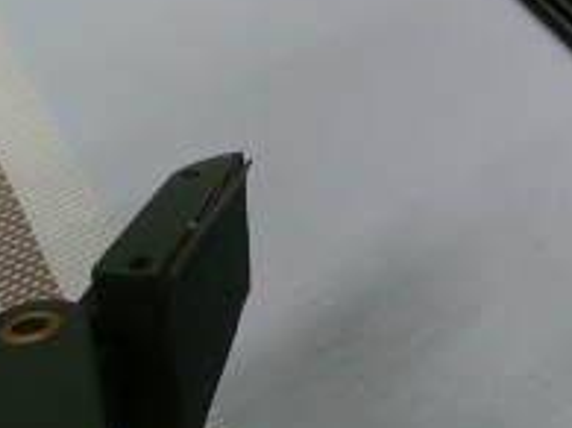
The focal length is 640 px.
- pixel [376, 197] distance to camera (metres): 0.147
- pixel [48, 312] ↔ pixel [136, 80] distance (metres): 0.103
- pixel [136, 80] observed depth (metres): 0.166
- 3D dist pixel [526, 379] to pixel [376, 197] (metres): 0.051
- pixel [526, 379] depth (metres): 0.126
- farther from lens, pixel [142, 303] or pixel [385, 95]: pixel [385, 95]
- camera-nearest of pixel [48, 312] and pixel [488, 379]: pixel [48, 312]
